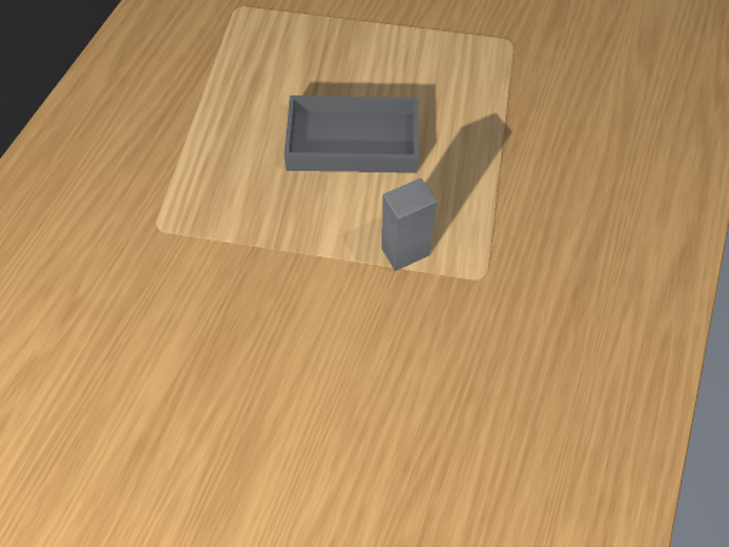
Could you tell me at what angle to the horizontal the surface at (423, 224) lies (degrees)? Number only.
90

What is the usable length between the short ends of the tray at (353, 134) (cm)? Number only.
13.5

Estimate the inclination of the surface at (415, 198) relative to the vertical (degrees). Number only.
90

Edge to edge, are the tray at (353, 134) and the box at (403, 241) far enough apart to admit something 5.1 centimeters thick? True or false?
true

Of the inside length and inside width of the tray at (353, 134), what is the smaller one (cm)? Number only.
7.5

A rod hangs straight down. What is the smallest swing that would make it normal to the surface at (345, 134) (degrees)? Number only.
0

